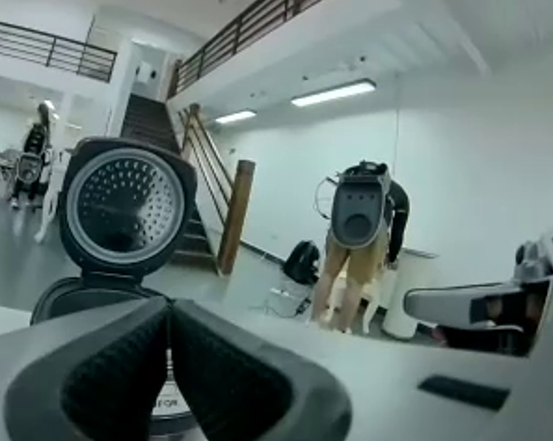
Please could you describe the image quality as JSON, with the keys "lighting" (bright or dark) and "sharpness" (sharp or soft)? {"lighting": "bright", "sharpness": "soft"}
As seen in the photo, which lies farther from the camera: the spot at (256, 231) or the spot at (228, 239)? Looks like the spot at (256, 231).
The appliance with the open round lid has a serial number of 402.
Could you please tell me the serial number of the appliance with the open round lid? 402
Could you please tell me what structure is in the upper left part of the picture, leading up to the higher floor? A staircase
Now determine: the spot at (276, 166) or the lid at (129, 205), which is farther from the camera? The spot at (276, 166), it's more distant.
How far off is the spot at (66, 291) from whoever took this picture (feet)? That's 1.3 ft.
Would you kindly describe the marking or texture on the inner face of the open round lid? Rows of small round dimples
